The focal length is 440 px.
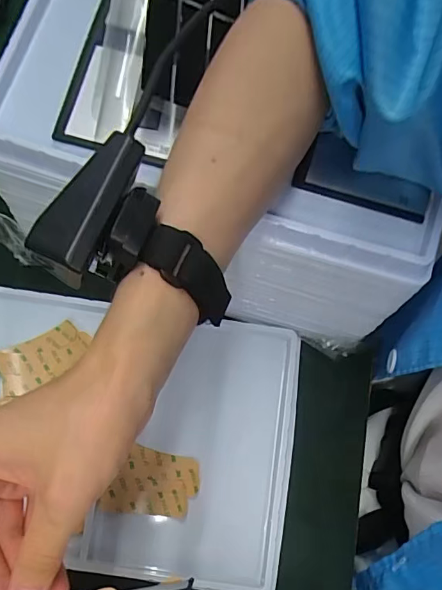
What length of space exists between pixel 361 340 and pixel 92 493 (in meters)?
0.297

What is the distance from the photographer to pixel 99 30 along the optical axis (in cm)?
41.4

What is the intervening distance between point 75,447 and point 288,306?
0.253 metres

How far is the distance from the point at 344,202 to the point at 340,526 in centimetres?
26.7

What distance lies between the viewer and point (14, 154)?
0.341 m

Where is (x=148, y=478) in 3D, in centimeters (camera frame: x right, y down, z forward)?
(-6.5, 16.5, 35.5)

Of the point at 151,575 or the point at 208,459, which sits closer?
the point at 151,575

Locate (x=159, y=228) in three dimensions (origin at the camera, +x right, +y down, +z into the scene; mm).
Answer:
(-32, -26, 234)

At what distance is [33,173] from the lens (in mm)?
347

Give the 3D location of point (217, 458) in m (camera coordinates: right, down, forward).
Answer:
(-0.004, 0.158, 0.386)

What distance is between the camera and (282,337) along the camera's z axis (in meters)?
0.425

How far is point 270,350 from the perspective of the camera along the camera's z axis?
424mm

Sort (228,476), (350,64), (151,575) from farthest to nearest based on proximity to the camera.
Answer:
1. (228,476)
2. (151,575)
3. (350,64)

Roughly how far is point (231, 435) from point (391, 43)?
0.957 feet

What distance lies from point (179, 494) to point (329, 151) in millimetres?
279

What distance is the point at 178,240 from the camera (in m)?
0.236

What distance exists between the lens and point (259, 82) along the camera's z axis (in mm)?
274

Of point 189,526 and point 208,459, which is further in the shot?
point 208,459

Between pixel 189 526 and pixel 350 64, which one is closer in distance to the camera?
pixel 350 64

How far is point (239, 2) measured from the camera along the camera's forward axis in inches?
13.17

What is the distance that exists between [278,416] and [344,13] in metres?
0.284

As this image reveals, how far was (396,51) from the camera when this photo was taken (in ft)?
0.877

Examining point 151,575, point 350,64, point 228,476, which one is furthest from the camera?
point 228,476
